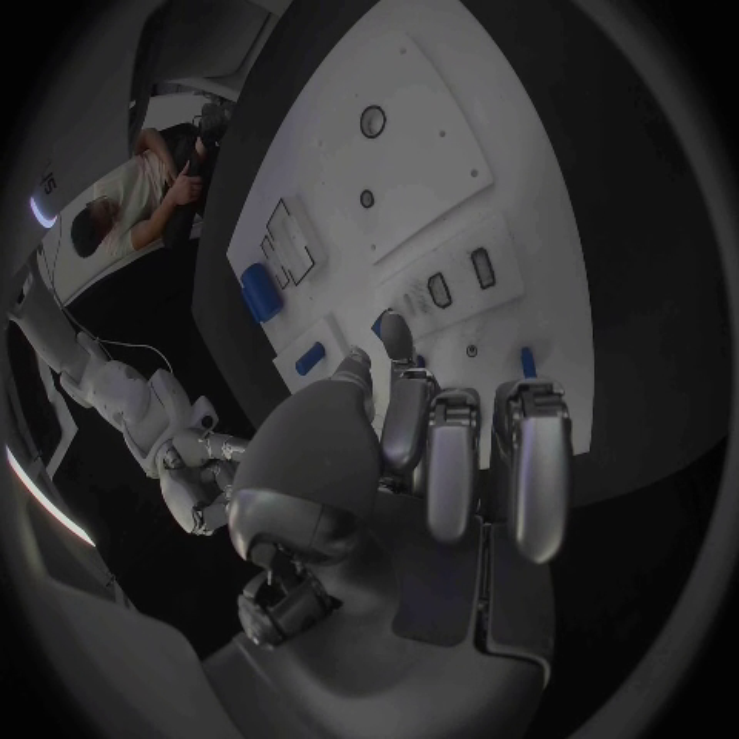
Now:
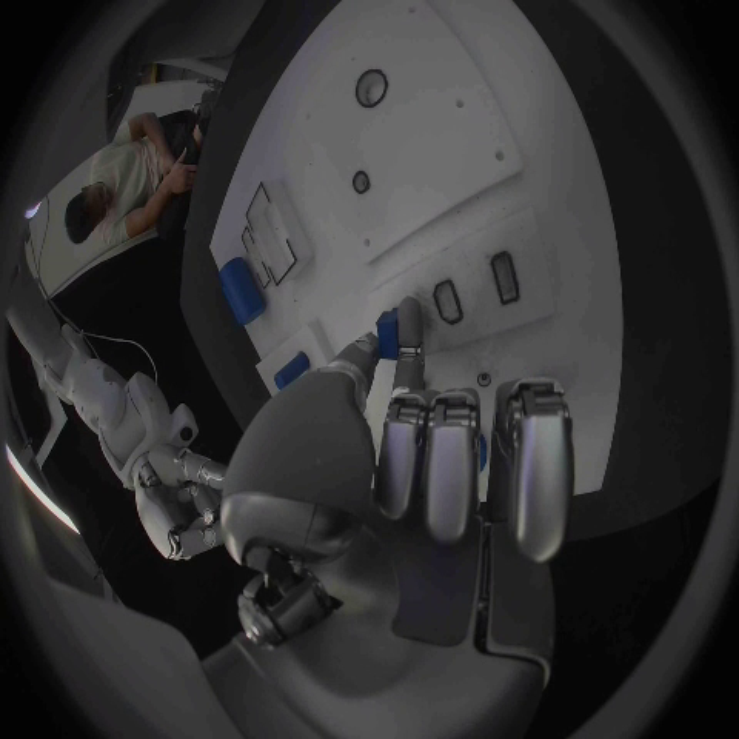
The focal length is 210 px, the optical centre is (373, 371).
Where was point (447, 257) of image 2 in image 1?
[436, 256]
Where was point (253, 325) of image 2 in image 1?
[270, 323]
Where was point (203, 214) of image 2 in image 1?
[218, 225]
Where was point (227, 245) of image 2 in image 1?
[246, 253]
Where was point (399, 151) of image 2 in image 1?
[396, 174]
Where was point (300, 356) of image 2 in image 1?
[317, 346]
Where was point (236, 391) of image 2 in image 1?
[249, 390]
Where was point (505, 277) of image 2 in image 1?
[483, 268]
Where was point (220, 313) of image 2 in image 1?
[235, 315]
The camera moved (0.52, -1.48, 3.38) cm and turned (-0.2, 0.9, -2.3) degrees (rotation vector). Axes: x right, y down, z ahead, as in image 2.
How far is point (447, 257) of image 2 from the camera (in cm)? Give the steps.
Same point in image 1: (436, 256)
Lens distortion: too large to triangulate
Estimated depth: about 11.3 cm
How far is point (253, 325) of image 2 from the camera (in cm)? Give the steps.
Same point in image 1: (270, 323)
Lens distortion: too large to triangulate
Estimated depth: about 25.9 cm
